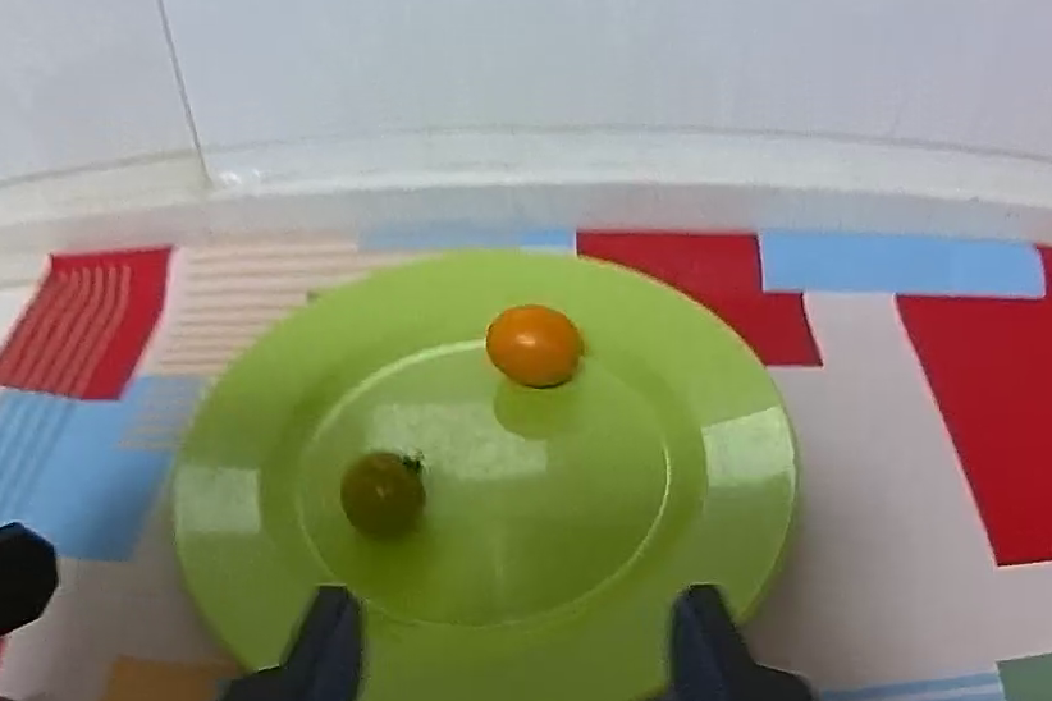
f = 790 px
If told to leave out the narrower object, which of the green plate at (736, 459) or the small orange fruit at (531, 346) would you keep?
Answer: the green plate
Placing ten identical items end to end, which would make the shorter row: ten of the small orange fruit at (531, 346) or the green plate at (736, 459)?
Answer: the small orange fruit
